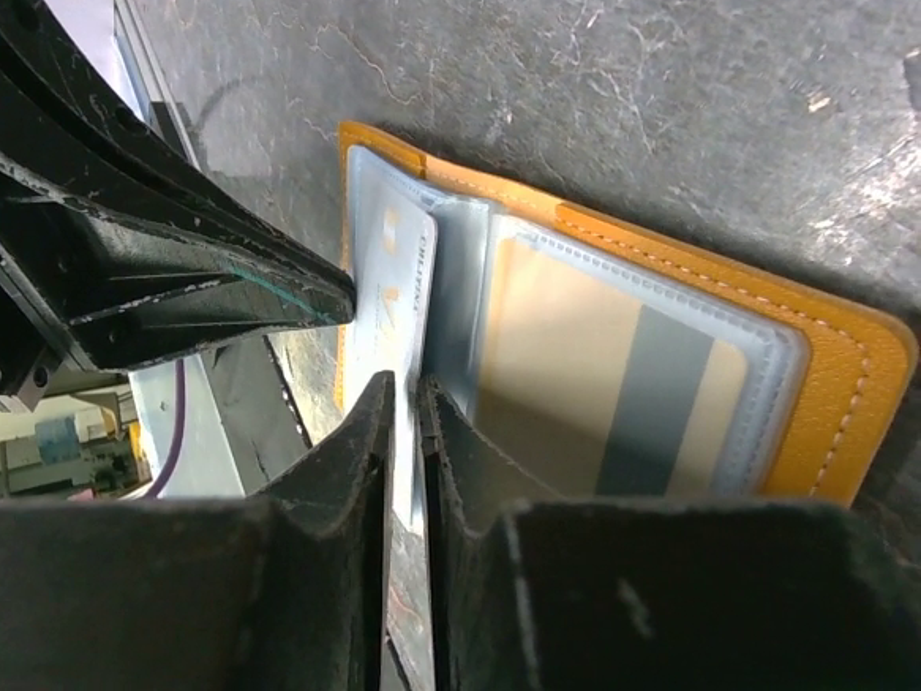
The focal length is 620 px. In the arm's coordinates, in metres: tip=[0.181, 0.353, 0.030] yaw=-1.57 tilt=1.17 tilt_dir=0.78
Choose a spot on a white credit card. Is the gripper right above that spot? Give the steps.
White credit card: at (392, 233)
Spot straight below the gripper: (469, 374)
Gap right in the image ≈ -0.016 m
Gap up in the image ≈ 0.036 m
Image right, in the arm's axes = (cos(yaw), sin(yaw)) = (cos(-1.57), sin(-1.57)) = (0.001, -1.000)
Image up, in the arm's axes = (-sin(yaw), cos(yaw)) = (1.000, 0.001)
Move = gap right × image right + gap up × image up = -0.016 × (0.001, -1.000) + 0.036 × (1.000, 0.001) = (0.036, 0.016) m
New position = tip + move = (0.181, 0.353) + (0.036, 0.016) = (0.217, 0.369) m
Distance to move = √(0.036² + 0.016²) = 0.039 m
Lined up (within 0.02 m)? 0.039 ≥ 0.02, so no
